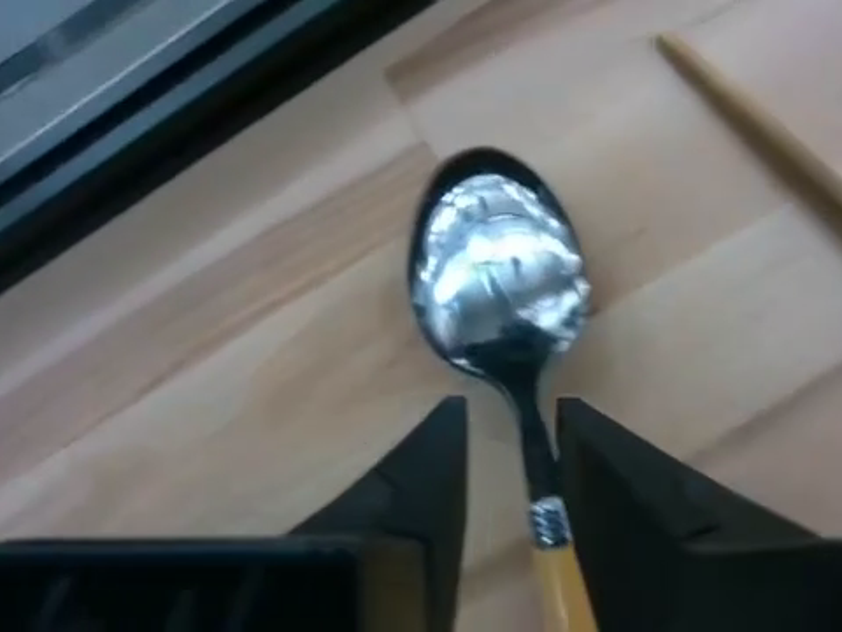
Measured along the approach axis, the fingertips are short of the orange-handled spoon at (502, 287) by 1.5 cm.
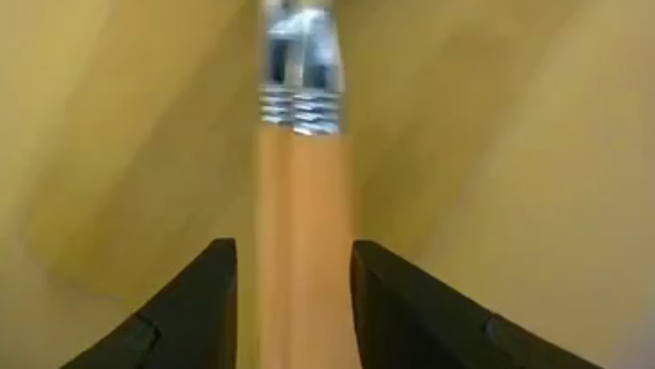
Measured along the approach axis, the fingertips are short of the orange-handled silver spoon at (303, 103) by 2.5 cm.
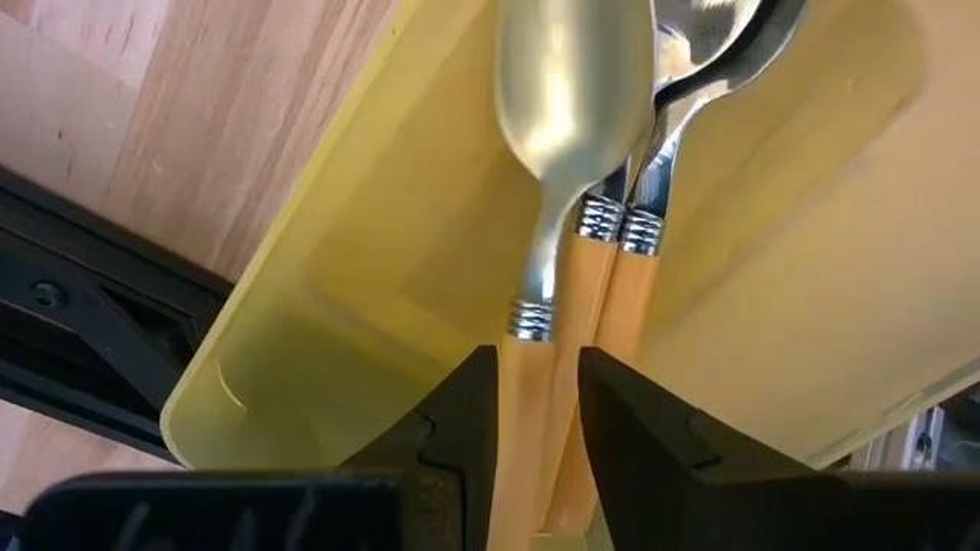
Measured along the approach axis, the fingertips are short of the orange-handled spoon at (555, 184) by 1.3 cm.
